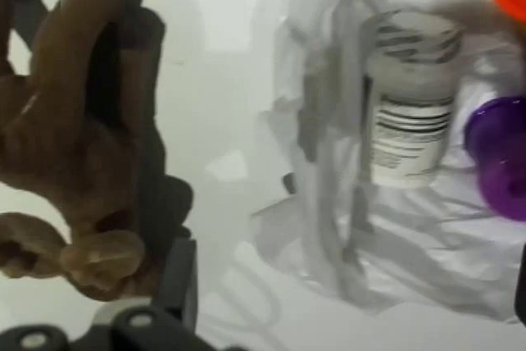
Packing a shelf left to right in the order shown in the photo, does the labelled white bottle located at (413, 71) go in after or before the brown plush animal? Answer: after
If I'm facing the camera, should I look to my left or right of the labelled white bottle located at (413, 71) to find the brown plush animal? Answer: right
